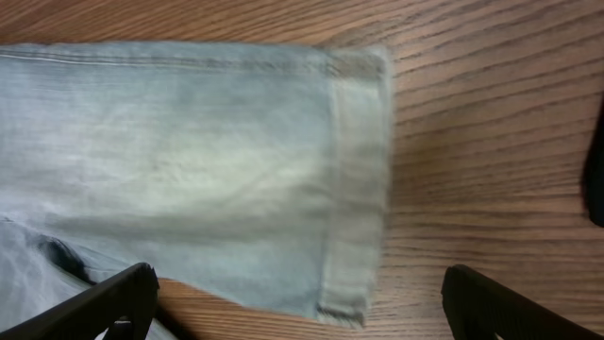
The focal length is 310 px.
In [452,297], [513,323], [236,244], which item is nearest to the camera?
[513,323]

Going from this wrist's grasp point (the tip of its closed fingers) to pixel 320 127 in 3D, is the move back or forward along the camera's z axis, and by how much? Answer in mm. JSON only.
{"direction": "forward", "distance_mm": 121}

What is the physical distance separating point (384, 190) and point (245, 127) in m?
0.112

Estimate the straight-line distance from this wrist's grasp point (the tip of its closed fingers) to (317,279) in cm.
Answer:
15.3

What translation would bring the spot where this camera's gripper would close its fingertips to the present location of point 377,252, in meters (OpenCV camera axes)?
(0.056, 0.025, 0.125)

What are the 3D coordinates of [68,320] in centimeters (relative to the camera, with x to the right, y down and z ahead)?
(-4.6, 3.0, 6.0)

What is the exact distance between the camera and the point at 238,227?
25.3cm

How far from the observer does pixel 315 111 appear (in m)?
0.215

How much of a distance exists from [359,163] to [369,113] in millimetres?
35

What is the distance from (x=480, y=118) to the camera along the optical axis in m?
0.183

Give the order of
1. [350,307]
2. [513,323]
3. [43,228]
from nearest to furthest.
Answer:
[513,323] < [350,307] < [43,228]

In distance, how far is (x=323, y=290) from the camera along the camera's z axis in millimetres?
239

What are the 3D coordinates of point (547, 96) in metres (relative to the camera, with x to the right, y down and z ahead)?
(0.140, -0.041, 0.171)

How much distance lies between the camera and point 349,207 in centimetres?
22.0

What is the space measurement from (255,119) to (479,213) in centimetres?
16.6

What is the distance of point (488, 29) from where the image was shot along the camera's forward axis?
0.571 feet

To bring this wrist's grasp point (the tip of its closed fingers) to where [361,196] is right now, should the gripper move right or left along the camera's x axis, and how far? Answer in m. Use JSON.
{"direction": "right", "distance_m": 0.044}

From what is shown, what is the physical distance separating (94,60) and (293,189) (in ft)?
0.697

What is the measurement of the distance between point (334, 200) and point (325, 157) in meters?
0.032

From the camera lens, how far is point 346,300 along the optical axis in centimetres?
23.4

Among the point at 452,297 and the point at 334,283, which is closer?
the point at 452,297

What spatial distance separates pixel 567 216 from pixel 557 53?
3.69 inches

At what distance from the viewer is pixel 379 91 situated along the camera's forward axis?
0.199m

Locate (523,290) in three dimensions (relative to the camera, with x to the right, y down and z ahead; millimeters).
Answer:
(143, 78, 193)

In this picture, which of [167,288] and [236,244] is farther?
[167,288]

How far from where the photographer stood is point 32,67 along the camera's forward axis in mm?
295

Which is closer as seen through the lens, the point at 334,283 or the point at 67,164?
the point at 334,283
